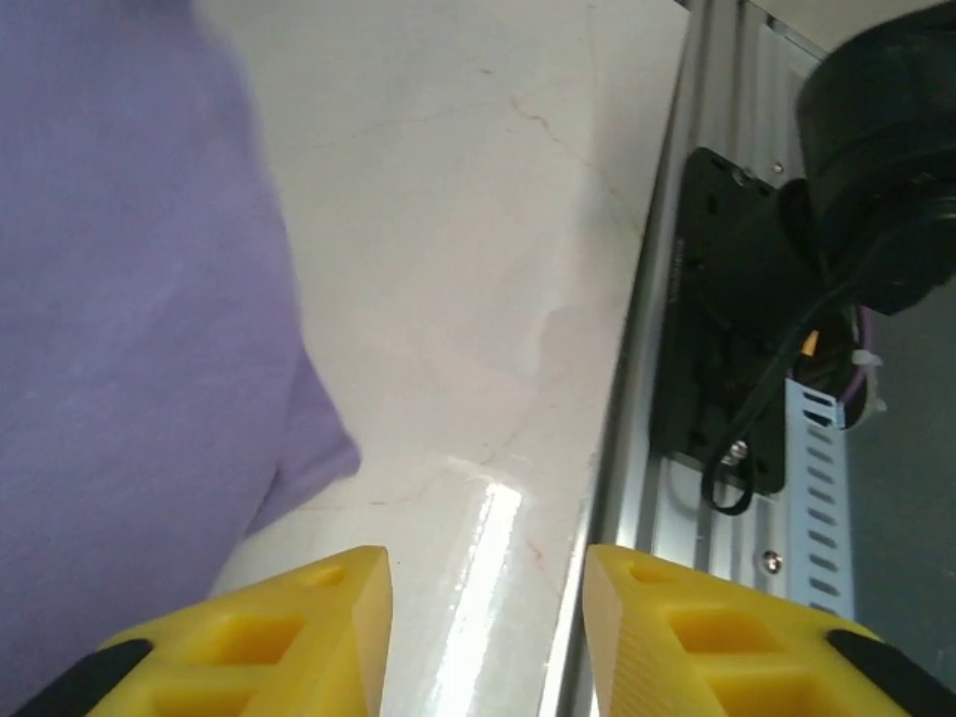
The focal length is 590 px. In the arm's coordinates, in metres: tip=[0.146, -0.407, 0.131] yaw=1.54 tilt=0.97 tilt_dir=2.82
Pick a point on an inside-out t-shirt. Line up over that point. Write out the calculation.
Inside-out t-shirt: pixel (135, 298)
Where the gripper would land: (355, 615)
Error right in the image ≈ -0.084 m
Error up in the image ≈ 0.097 m
Image right, in the arm's axes = (cos(yaw), sin(yaw)) = (cos(1.54), sin(1.54)) = (0.031, 1.000)
Image up, in the arm's axes = (-sin(yaw), cos(yaw)) = (-1.000, 0.031)
Move = error right * image right + error up * image up = -0.084 * (0.031, 1.000) + 0.097 * (-1.000, 0.031) = (-0.100, -0.081) m
New position = tip + move = (0.146, -0.407) + (-0.100, -0.081) = (0.046, -0.488) m
Length of the move = sqrt((-0.100)^2 + (-0.081)^2) = 0.129 m
Lined up before the move (within 0.02 m)? 0.129 >= 0.02, so no
